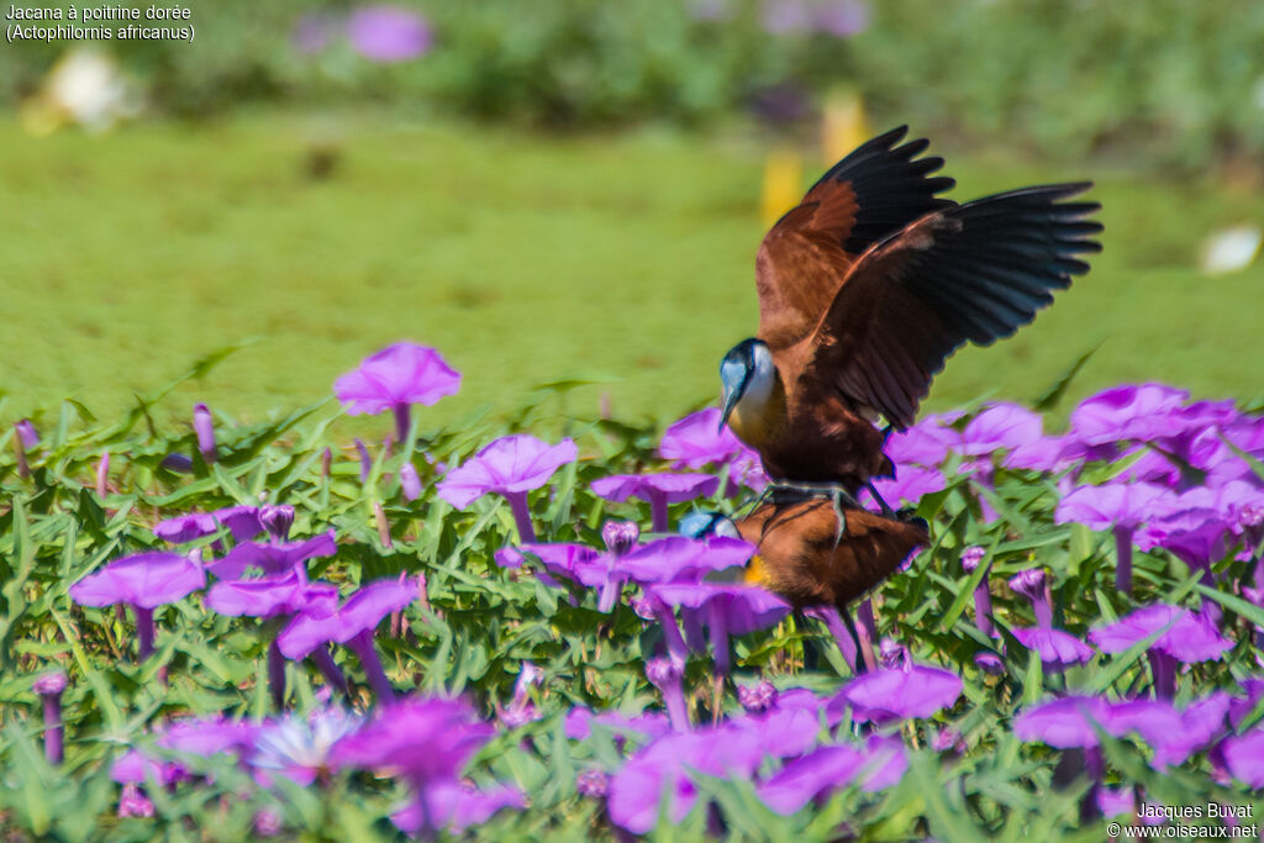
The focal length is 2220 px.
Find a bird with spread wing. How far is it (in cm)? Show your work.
Pixel: (888, 305)
Opposite edges: (740, 437), (1089, 183)
Size in the image = √((1089 − 740)² + (437 − 183)²) = 432 px
Actual size ≈ 23.0 cm
Distance from the camera = focal length × actual size ÷ size in the image = 2220 × 23.0 ÷ 432 = 118.2 cm
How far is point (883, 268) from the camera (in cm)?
115.1
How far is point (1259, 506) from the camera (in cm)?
128.8
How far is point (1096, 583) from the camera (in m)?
1.40
